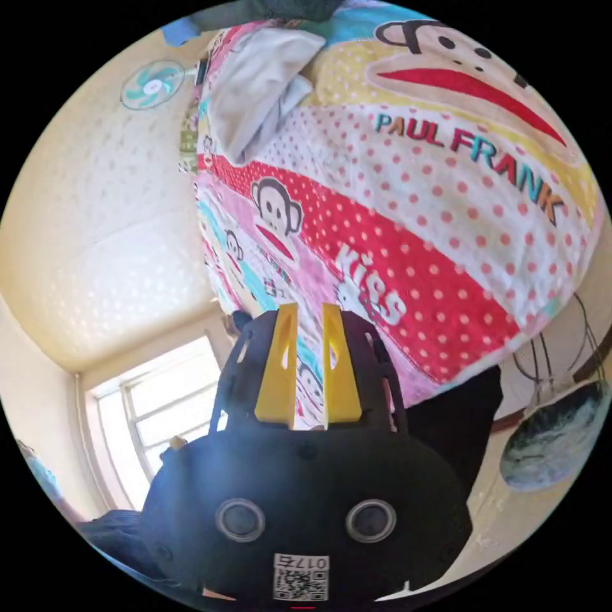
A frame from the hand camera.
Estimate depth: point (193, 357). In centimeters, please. 195.6 cm.
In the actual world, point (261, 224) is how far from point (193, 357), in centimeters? 220.2 cm.
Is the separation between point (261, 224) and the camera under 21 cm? No.
